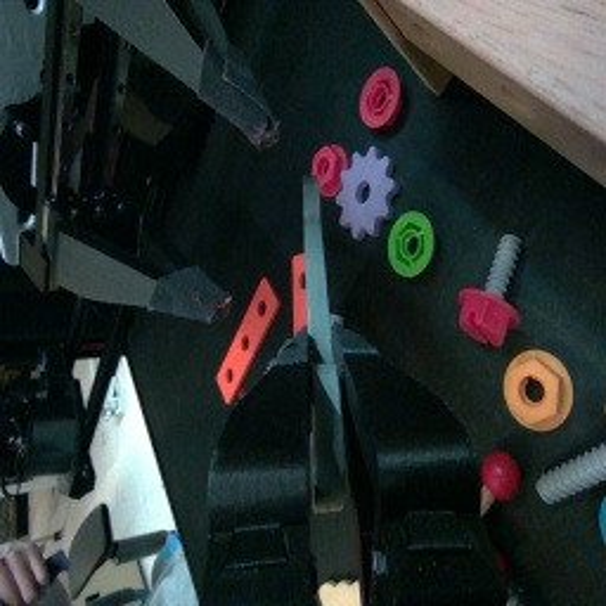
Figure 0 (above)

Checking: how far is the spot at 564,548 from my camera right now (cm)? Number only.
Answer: 19.6
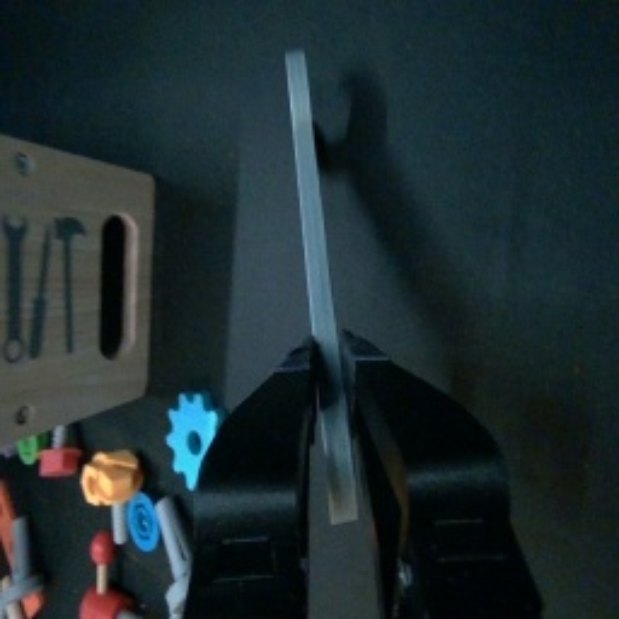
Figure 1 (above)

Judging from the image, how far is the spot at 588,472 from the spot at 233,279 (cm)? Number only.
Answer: 19.5
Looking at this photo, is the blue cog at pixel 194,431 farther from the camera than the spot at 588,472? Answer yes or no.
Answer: Yes.
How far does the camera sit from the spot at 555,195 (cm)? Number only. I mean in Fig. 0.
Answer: 21.3
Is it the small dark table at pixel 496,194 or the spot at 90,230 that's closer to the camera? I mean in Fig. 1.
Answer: small dark table at pixel 496,194
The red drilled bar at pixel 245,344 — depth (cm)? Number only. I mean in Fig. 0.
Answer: 38.3
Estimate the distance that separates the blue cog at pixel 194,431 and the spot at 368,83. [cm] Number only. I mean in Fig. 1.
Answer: 19.1
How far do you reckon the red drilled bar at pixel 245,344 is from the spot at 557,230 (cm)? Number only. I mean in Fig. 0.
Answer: 27.6
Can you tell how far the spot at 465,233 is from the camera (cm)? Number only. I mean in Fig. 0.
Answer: 24.7
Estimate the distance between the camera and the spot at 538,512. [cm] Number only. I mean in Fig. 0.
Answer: 20.5
